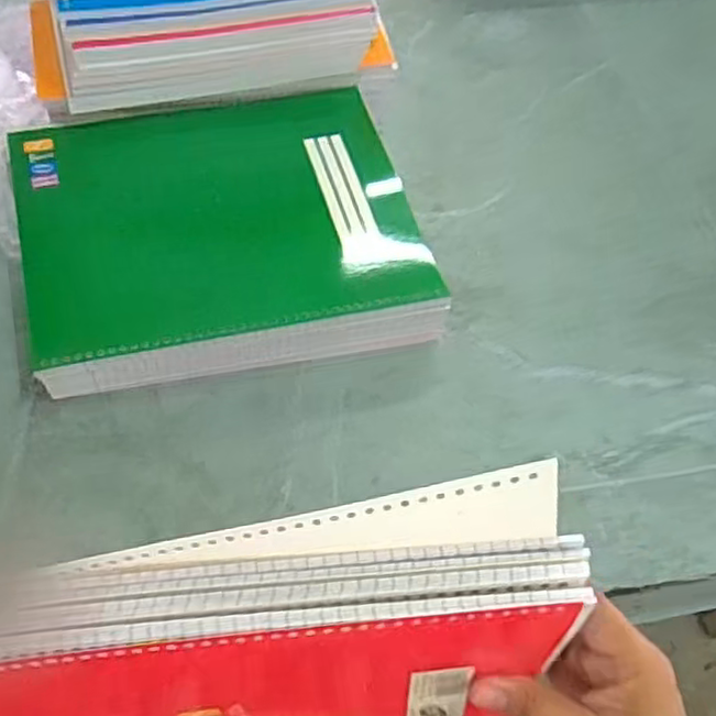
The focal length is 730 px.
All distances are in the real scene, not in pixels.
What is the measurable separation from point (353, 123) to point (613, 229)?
20.5cm

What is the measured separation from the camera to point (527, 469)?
25.6cm

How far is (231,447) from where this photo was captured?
431 millimetres

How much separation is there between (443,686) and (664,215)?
0.41 m

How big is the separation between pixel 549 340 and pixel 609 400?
0.06 metres

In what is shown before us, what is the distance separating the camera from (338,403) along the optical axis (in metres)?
0.46

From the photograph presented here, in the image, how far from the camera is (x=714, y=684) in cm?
118.6

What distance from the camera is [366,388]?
463mm

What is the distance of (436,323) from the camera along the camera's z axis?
0.49m

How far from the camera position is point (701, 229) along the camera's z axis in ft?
1.91

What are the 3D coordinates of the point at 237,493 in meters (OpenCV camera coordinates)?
(-0.073, 0.081, 0.416)

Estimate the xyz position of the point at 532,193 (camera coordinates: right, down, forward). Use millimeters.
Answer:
(123, -116, 576)

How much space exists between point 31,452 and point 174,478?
0.284 ft

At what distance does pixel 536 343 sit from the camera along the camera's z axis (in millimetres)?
503

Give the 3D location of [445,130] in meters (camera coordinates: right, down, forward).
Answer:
(0.063, -0.172, 0.610)

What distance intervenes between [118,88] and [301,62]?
0.422ft

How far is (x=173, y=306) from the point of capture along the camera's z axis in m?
0.45

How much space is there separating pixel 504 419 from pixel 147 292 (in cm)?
23.4
